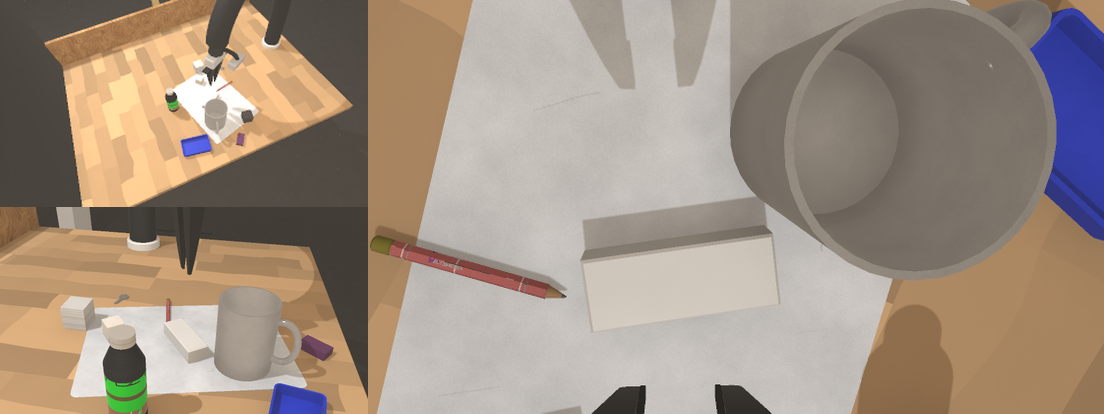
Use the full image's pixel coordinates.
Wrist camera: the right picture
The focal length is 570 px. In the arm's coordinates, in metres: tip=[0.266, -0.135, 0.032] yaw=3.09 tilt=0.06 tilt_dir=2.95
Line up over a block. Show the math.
Block: pixel (680, 278)
Where the gripper would land: (665, 280)
Error right in the picture ≈ 0.007 m
Error up in the picture ≈ 0.001 m
Picture right, in the arm's axes = (cos(yaw), sin(yaw)) = (cos(3.09), sin(3.09)) = (-0.999, 0.052)
Picture up, in the arm's axes = (-sin(yaw), cos(yaw)) = (-0.052, -0.999)
Move = error right × picture right + error up × picture up = 0.007 × (-0.999, 0.052) + 0.001 × (-0.052, -0.999) = (-0.007, -0.001) m
Goal = tip + move = (0.266, -0.135) + (-0.007, -0.001) = (0.259, -0.136) m
Distance to move = √((-0.007)² + (-0.001)²) = 0.007 m
Lined up already (within 0.02 m)? 0.007 < 0.02, so yes
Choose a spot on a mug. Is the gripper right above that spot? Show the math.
Mug: pixel (904, 134)
Where the gripper would land: (665, 280)
Error right in the picture ≈ 0.121 m
Error up in the picture ≈ 0.067 m
Picture right, in the arm's axes = (cos(yaw), sin(yaw)) = (cos(3.09), sin(3.09)) = (-0.999, 0.052)
Picture up, in the arm's axes = (-sin(yaw), cos(yaw)) = (-0.052, -0.999)
Move = error right × picture right + error up × picture up = 0.121 × (-0.999, 0.052) + 0.067 × (-0.052, -0.999) = (-0.124, -0.061) m
Goal = tip + move = (0.266, -0.135) + (-0.124, -0.061) = (0.142, -0.196) m
Distance to move = √((-0.124)² + (-0.061)²) = 0.138 m
Lined up (within 0.02 m)? 0.138 ≥ 0.02, so no
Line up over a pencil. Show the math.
Pencil: pixel (463, 267)
Where the gripper would land: (665, 280)
Error right in the picture ≈ -0.097 m
Error up in the picture ≈ 0.004 m
Picture right, in the arm's axes = (cos(yaw), sin(yaw)) = (cos(3.09), sin(3.09)) = (-0.999, 0.052)
Picture up, in the arm's axes = (-sin(yaw), cos(yaw)) = (-0.052, -0.999)
Move = error right × picture right + error up × picture up = -0.097 × (-0.999, 0.052) + 0.004 × (-0.052, -0.999) = (0.097, -0.009) m
Goal = tip + move = (0.266, -0.135) + (0.097, -0.009) = (0.363, -0.144) m
Distance to move = √(0.097² + (-0.009)²) = 0.097 m
Lined up already (within 0.02 m)? 0.097 ≥ 0.02, so no
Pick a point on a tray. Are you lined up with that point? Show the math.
Tray: pixel (1076, 115)
Where the gripper would land: (665, 280)
Error right in the picture ≈ 0.216 m
Error up in the picture ≈ 0.076 m
Picture right, in the arm's axes = (cos(yaw), sin(yaw)) = (cos(3.09), sin(3.09)) = (-0.999, 0.052)
Picture up, in the arm's axes = (-sin(yaw), cos(yaw)) = (-0.052, -0.999)
Move = error right × picture right + error up × picture up = 0.216 × (-0.999, 0.052) + 0.076 × (-0.052, -0.999) = (-0.220, -0.065) m
Goal = tip + move = (0.266, -0.135) + (-0.220, -0.065) = (0.046, -0.200) m
Distance to move = √((-0.220)² + (-0.065)²) = 0.229 m
Lined up (within 0.02 m)? 0.229 ≥ 0.02, so no
